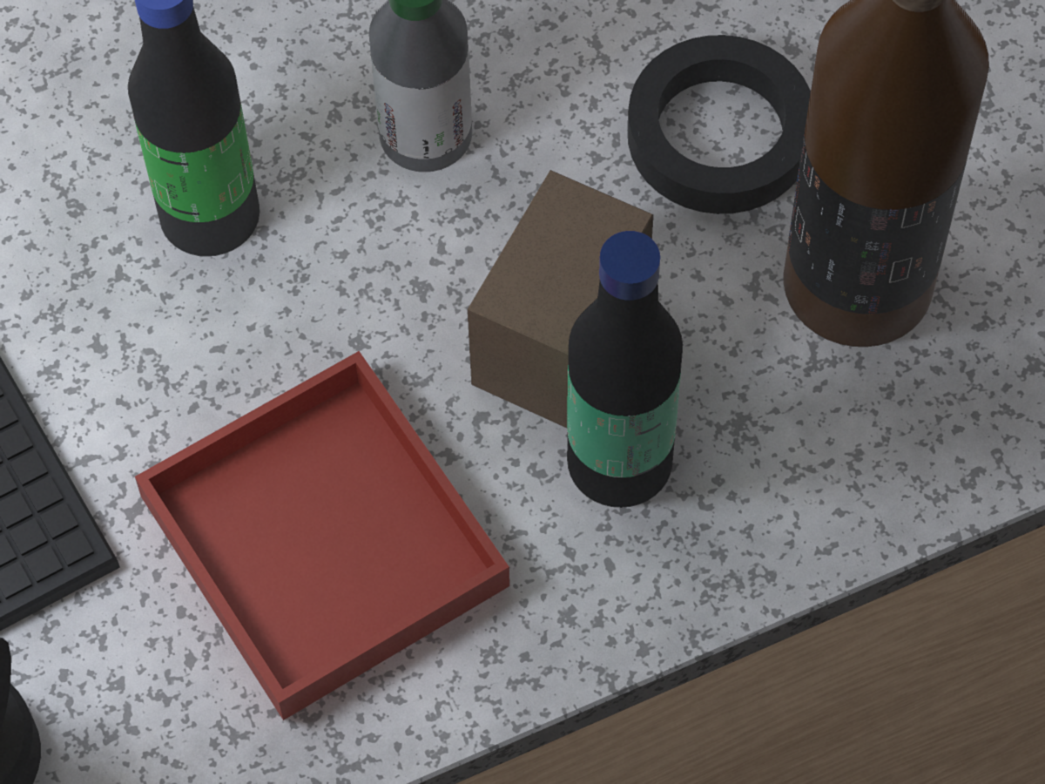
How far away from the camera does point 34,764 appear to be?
1.487 m

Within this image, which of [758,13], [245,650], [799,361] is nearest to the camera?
[245,650]

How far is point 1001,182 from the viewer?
1.664 meters

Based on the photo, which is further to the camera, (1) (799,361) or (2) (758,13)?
(2) (758,13)

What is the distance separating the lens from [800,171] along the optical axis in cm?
152.0

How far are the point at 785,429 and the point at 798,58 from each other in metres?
0.253

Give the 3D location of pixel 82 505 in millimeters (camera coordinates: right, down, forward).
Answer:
(-246, 63, 1557)

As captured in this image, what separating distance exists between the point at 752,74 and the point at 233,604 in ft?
1.481

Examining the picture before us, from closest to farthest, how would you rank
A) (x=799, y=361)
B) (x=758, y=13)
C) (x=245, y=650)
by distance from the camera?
(x=245, y=650), (x=799, y=361), (x=758, y=13)

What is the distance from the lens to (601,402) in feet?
4.785

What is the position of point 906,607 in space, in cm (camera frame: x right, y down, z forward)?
(34.9, 19.5, 253.0)

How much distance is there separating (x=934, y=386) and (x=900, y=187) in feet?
0.602

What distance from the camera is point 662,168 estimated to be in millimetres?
1642

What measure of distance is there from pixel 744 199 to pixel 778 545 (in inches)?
8.55

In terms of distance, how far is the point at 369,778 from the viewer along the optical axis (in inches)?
58.98

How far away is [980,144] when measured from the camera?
1676mm

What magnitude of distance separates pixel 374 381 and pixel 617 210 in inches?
6.62

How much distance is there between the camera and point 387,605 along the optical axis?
60.63 inches

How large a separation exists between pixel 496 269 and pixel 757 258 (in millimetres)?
187

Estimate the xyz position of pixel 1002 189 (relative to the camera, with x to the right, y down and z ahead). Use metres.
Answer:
(0.286, -0.121, 1.661)

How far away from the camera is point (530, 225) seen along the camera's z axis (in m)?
1.547
